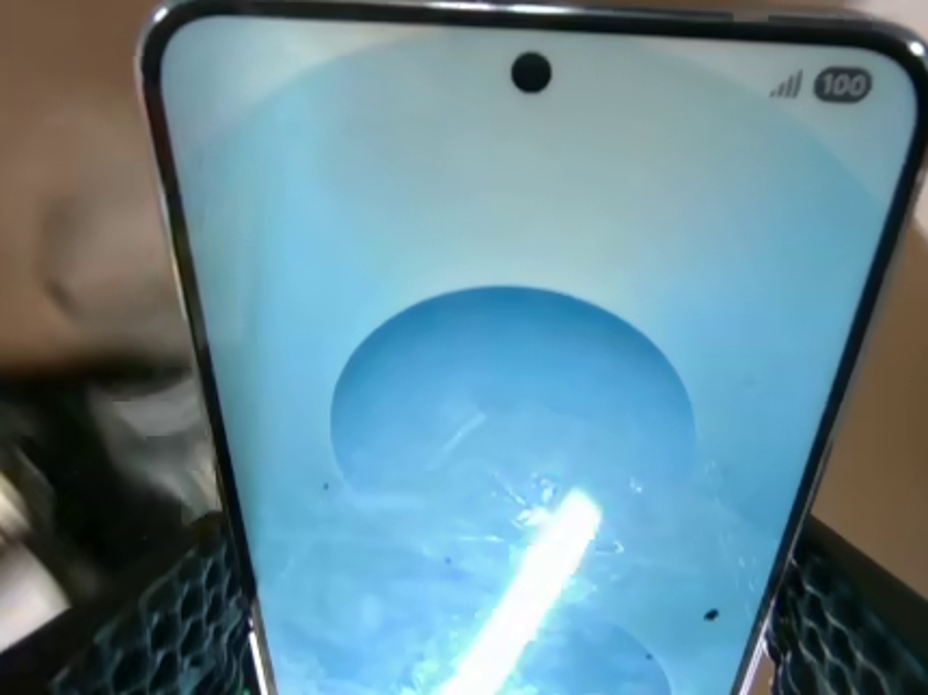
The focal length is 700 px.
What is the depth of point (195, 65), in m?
0.062
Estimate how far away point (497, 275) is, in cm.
7.1
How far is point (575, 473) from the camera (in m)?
0.082
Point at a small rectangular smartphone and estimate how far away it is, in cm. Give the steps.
Pixel: (538, 210)
Opposite edges: (195, 343), (860, 343)
Apparent span = 860 - 195 = 665 px
Real span ~ 7.0 cm
Depth = focal length * real span / apparent span = 700 * 7.0 / 665 = 7.4 cm
